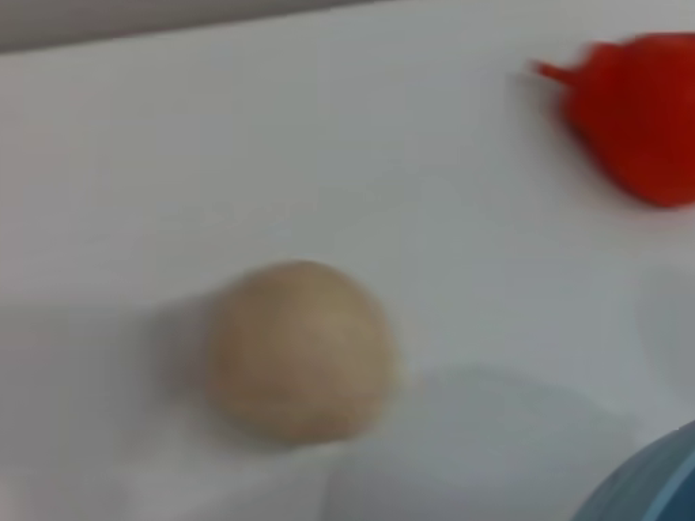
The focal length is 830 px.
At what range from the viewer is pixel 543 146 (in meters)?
0.378

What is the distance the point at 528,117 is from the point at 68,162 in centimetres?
20.4

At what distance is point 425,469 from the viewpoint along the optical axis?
28.4cm

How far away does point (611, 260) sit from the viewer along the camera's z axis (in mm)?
358

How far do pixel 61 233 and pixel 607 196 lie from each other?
233 mm

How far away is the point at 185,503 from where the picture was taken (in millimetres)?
254

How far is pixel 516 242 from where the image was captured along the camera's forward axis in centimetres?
34.6

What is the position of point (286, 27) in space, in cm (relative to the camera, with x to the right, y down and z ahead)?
(-2.7, -10.3, 36.9)

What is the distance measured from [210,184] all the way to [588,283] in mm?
160

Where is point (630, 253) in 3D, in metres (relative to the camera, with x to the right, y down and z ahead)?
(0.121, -0.003, 0.363)

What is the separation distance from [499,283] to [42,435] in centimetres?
18.0

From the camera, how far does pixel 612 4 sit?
0.443 metres

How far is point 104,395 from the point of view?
263mm

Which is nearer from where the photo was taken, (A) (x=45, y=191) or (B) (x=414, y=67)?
(A) (x=45, y=191)

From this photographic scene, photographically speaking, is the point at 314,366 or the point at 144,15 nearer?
the point at 314,366

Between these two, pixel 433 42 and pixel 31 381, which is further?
pixel 433 42

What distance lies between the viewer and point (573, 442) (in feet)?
1.011

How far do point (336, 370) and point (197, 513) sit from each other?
0.063m

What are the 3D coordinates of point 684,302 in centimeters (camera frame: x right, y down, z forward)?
(14.3, 1.8, 35.9)

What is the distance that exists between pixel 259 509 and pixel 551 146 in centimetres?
21.4

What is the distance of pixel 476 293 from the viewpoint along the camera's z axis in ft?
1.075
